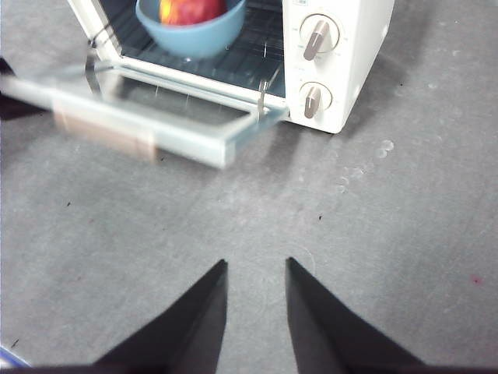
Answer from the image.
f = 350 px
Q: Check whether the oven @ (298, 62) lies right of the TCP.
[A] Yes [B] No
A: A
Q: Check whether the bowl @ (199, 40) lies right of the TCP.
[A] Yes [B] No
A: B
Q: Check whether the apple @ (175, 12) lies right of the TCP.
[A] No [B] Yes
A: A
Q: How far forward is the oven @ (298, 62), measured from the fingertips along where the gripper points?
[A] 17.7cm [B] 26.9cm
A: B
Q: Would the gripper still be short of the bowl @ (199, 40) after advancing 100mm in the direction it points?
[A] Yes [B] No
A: A
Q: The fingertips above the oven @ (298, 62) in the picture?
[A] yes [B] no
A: B
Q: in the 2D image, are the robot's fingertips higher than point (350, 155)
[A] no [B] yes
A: A
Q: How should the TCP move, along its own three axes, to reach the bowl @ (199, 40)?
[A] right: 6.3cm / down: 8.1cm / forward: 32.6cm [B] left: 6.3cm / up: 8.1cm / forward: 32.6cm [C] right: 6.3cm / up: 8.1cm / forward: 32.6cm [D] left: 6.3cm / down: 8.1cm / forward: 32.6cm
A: B
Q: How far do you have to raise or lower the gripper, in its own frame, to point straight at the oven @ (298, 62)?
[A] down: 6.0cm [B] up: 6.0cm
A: B
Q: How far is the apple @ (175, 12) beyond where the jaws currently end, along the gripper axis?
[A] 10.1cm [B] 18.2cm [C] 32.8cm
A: C
